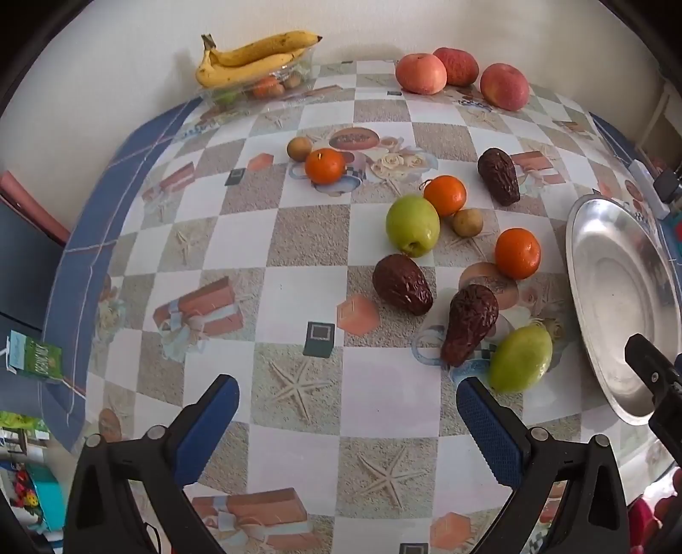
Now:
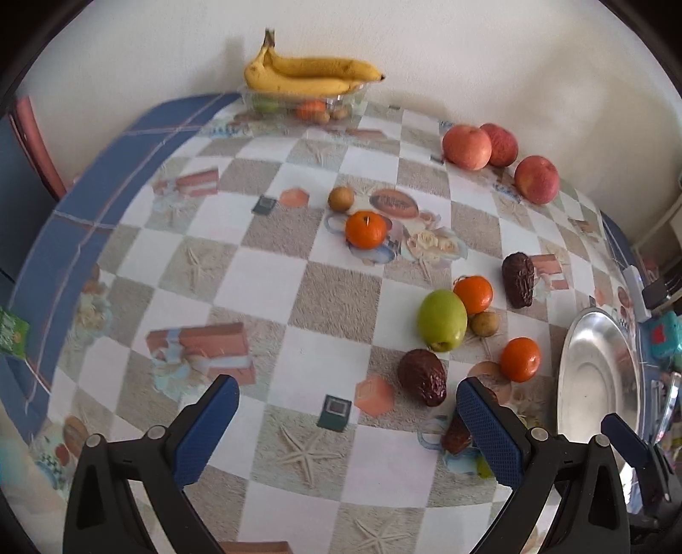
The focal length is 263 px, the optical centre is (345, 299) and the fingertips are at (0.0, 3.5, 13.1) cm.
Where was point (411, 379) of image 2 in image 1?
[383, 284]
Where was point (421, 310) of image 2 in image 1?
[387, 218]
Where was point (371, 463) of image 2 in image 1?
[365, 387]
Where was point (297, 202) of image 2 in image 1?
[263, 164]
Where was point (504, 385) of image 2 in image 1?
[508, 287]
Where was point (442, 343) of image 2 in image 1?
[412, 243]
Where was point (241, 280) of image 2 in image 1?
[223, 242]
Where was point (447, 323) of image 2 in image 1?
[411, 222]
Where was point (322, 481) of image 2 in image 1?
[317, 414]
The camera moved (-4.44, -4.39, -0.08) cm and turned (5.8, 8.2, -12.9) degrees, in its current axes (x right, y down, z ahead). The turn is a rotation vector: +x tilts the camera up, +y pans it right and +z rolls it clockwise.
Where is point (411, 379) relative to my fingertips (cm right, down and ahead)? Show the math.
Match in image 1: (383, 284)
Lens distortion: small
Without the rotation = (383, 284) rotated by (-5.8, -8.2, 12.9) degrees = (345, 315)
Shift in x = 345 - 411 = -66 px
Pixels from centre = 345 - 345 = 0 px
Depth = (focal length × move right - pixels from centre × move ahead) / shift = (263 × (-4.44) - 0 × (-0.08)) / (-66) = (-1167.72 - 0) / (-66) = -1167.72 / (-66) = 17.7 cm
Right of the camera ≈ 4.7 cm
Down from the camera ≈ 5.7 cm
Offset = (right, down, depth) - fingertips = (4.7, 5.7, 17.7) - (0.0, 3.5, 13.1) = (4.7, 2.2, 4.6) cm
Between the fingers? no
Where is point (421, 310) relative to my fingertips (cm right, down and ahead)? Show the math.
Match in image 1: (387, 218)
Lens distortion: small
Without the rotation = (387, 218) rotated by (-5.8, -8.2, 12.9) degrees = (362, 254)
Shift in x = 362 - 421 = -59 px
Pixels from centre = 362 - 345 = 17 px
Depth = (focal length × move right - pixels from centre × move ahead) / shift = (263 × (-4.44) - 17 × (-0.08)) / (-59) = (-1167.72 - (-1.36)) / (-59) = -1166.36 / (-59) = 19.8 cm
Right of the camera ≈ 5.9 cm
Down from the camera ≈ 0.8 cm
Offset = (right, down, depth) - fingertips = (5.9, 0.8, 19.8) - (0.0, 3.5, 13.1) = (5.9, -2.7, 6.7) cm
Between the fingers? no
